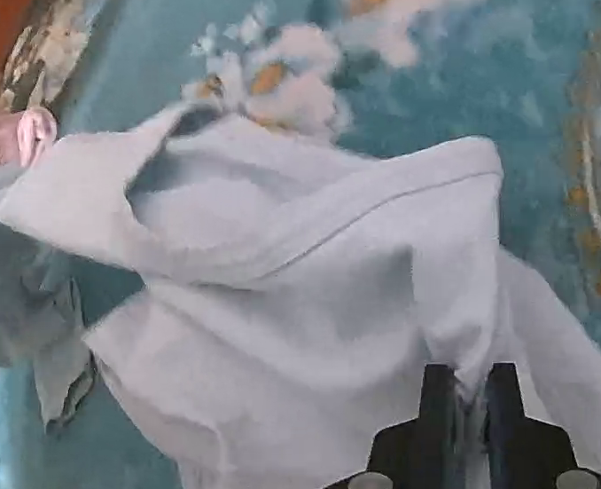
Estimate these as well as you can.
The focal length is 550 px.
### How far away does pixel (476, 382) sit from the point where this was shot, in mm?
117

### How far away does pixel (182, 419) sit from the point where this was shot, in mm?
174

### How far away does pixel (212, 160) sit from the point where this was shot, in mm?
190

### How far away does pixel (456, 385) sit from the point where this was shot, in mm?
116

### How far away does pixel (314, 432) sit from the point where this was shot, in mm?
153

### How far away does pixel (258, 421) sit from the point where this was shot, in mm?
161

